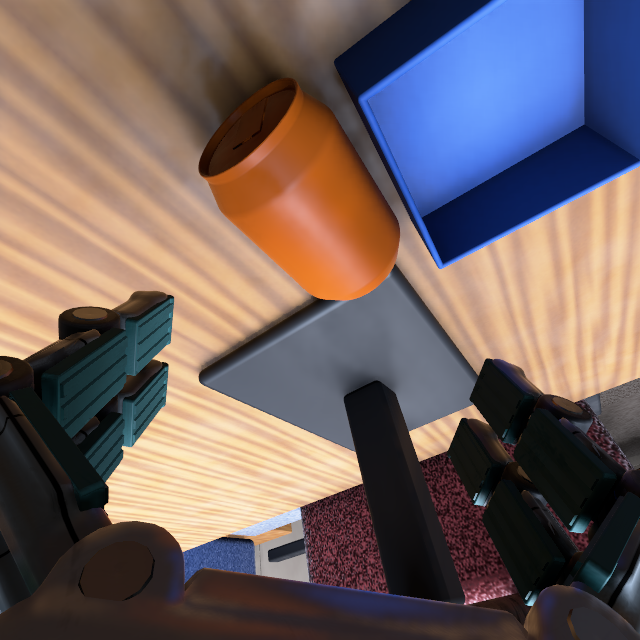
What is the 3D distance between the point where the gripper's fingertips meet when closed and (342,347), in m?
0.139

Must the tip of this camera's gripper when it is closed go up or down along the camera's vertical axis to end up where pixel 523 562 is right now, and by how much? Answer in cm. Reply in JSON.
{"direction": "down", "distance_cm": 4.4}

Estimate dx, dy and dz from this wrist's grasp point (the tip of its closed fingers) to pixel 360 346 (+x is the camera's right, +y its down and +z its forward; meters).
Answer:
(0.031, -0.004, 0.141)

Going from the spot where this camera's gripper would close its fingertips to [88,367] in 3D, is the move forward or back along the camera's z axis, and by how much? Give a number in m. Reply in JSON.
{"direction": "back", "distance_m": 0.061}

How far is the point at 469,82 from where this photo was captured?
16.6cm

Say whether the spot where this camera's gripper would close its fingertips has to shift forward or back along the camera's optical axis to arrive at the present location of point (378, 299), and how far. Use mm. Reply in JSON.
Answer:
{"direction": "forward", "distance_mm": 103}

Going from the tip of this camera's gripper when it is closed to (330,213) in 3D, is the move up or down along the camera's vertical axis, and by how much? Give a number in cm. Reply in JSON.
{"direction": "up", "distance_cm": 6.6}

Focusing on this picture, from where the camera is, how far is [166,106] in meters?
0.156

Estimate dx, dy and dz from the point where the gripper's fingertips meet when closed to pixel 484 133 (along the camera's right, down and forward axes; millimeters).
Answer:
(82, -118, 38)

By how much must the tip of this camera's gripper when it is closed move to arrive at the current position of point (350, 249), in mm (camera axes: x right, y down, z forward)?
(12, -54, 9)

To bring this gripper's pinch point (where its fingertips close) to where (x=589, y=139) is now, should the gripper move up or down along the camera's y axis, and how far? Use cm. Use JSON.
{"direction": "up", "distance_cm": 11.5}

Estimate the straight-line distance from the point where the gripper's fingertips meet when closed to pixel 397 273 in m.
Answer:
0.117

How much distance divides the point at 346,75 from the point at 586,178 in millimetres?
124

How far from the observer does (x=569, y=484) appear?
9.4 cm

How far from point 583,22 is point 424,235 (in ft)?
0.352

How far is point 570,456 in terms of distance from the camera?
9.5cm

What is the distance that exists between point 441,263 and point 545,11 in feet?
0.357

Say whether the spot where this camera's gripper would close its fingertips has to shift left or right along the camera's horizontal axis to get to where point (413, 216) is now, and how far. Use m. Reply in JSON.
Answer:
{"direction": "right", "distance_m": 0.042}

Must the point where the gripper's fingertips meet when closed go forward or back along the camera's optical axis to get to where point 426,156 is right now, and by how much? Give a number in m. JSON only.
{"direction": "forward", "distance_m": 0.042}

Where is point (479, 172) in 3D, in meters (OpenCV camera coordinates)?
(0.087, -0.081, 0.201)
